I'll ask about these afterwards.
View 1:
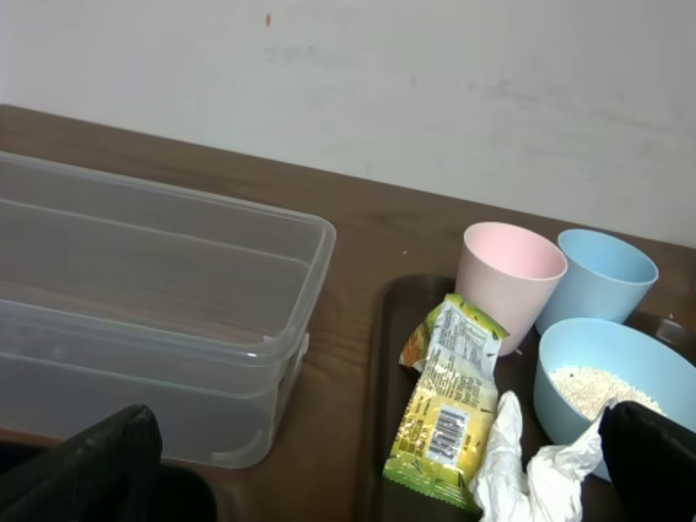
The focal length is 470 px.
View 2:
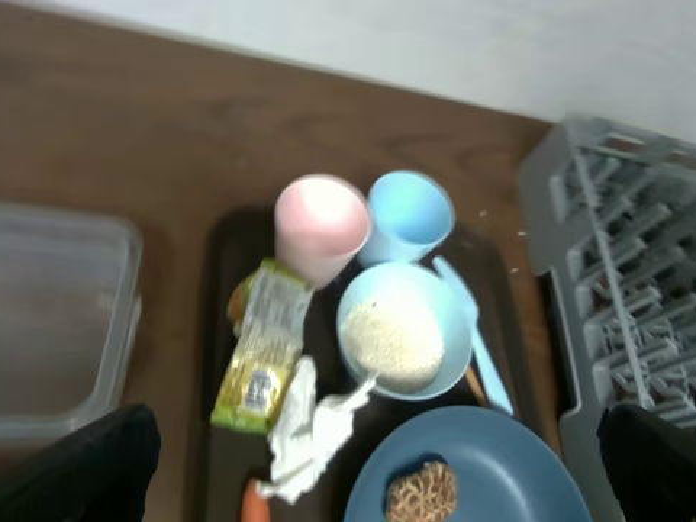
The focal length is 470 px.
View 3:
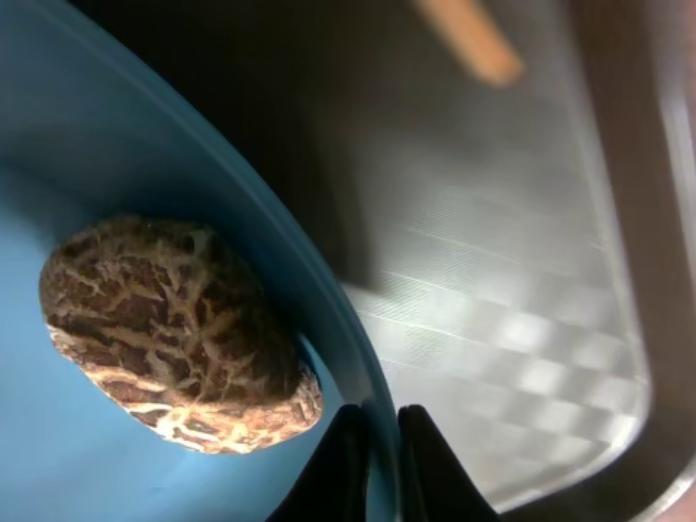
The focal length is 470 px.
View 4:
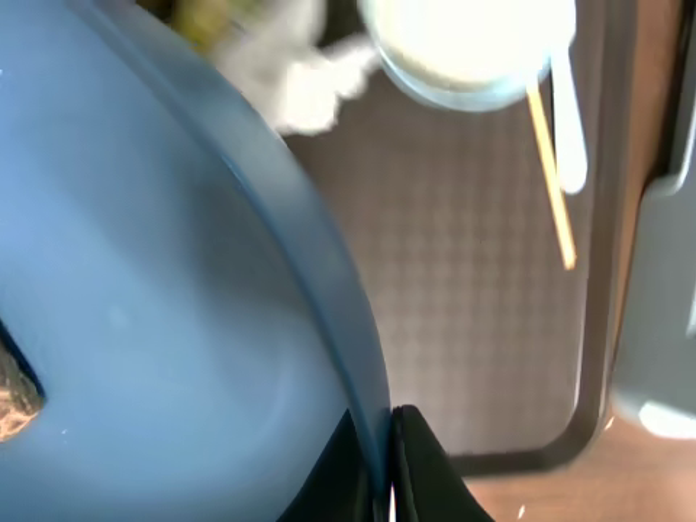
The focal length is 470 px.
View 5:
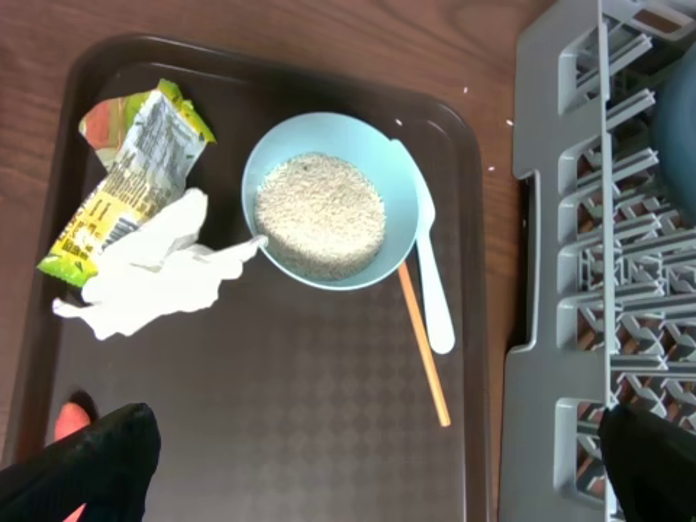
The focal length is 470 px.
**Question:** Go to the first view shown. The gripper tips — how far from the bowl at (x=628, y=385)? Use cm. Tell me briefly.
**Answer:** 31.2 centimetres from the fingertips.

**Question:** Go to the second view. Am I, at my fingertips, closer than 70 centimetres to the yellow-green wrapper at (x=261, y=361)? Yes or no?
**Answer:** yes

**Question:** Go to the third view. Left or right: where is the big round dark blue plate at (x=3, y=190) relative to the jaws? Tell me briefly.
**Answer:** Left, as far as I can tell.

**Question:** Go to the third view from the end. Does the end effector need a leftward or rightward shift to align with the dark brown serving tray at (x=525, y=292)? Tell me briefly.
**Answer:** Right, judging by the image.

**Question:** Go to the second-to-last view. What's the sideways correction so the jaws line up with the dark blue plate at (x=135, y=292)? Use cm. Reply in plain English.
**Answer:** For the dark blue plate at (x=135, y=292): 6.4 centimetres to the left.

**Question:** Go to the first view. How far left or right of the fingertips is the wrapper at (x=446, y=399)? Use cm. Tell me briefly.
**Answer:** 3.7 centimetres to the right or so.

